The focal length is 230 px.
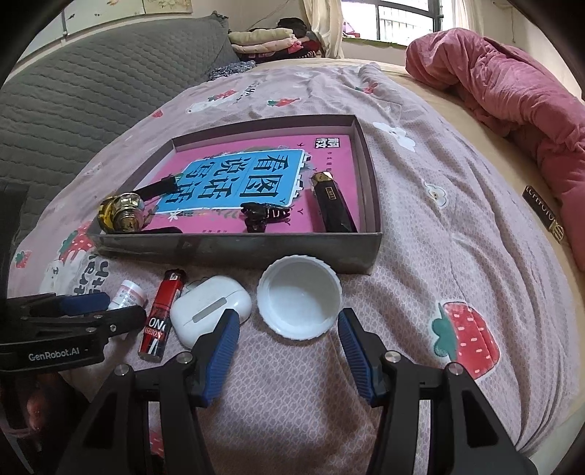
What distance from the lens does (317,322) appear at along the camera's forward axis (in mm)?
130

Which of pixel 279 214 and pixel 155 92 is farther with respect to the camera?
pixel 155 92

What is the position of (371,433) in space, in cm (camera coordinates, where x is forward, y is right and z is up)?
(8.7, 4.4, -9.6)

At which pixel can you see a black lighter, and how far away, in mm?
(331, 203), 153 mm

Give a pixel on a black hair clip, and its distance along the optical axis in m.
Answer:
(263,214), 0.168 m

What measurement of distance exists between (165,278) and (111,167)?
0.426m

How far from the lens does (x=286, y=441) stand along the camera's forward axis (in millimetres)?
94

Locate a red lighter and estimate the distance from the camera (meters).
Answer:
[163, 314], 0.147 meters

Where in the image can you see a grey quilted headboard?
(91,102)

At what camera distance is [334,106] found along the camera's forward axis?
37.5 cm

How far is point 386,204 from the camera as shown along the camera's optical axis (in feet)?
0.572

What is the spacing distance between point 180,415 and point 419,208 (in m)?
0.222

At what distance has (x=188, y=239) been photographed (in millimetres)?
146

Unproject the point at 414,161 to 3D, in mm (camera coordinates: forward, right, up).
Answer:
(227, 152, 115)

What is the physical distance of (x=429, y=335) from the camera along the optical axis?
0.106m

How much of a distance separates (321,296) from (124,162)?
0.501 meters

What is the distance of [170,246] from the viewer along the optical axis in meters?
0.158

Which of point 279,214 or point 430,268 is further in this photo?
point 279,214

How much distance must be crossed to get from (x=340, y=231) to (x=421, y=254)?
0.068 metres

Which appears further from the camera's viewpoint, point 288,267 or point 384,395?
point 288,267

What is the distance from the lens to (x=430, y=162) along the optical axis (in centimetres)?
23.9

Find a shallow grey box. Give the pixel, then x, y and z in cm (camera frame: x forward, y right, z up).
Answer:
(234, 250), at (15.0, -3.8, 0.3)

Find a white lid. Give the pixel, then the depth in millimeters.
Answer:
(300, 301), 134 millimeters
